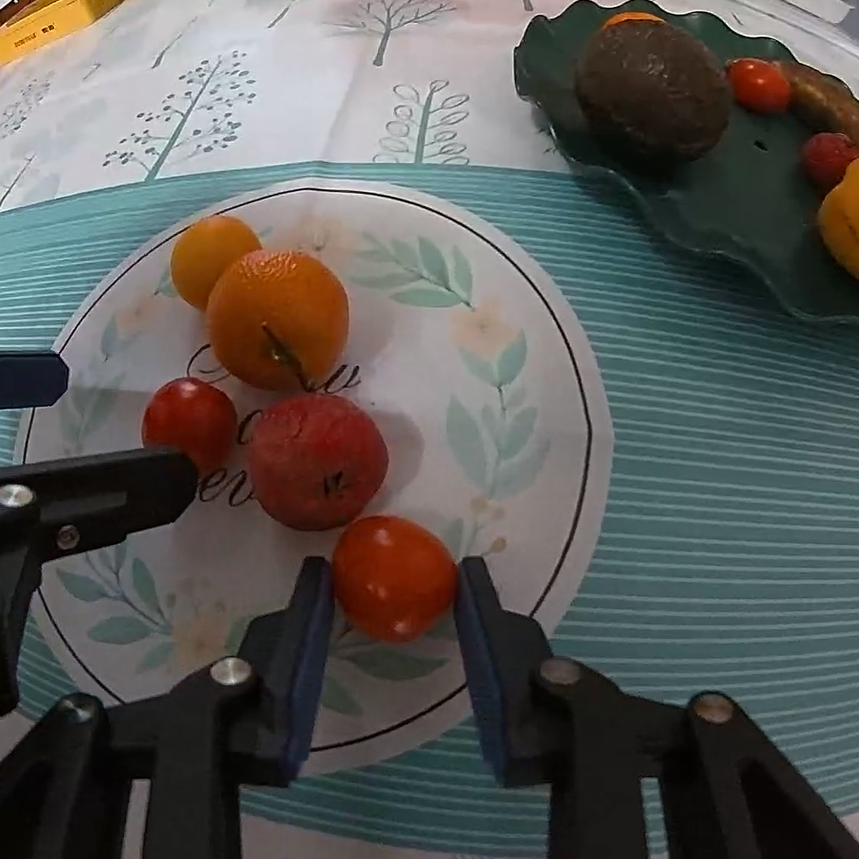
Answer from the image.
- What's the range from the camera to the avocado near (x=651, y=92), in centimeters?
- 13.0 cm from the camera.
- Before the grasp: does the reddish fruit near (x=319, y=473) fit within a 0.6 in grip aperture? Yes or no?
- no
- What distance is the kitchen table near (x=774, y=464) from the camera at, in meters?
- Its depth is about 0.129 m.
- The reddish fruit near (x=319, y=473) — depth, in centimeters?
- 11.8 cm, roughly.
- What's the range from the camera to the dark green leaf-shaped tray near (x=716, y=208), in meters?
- About 0.160 m from the camera.
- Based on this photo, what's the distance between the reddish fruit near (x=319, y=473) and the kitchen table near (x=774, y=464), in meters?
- ~0.134 m
